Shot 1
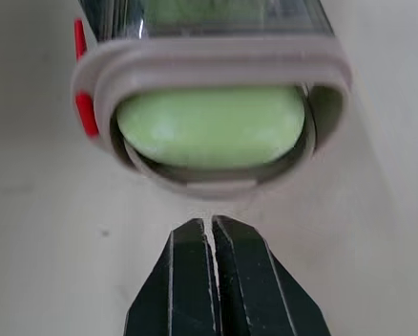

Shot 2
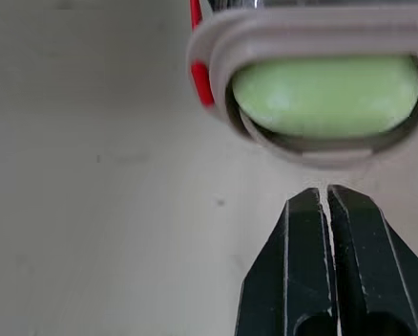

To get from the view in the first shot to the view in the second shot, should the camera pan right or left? left
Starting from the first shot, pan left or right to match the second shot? left
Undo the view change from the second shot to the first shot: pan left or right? left
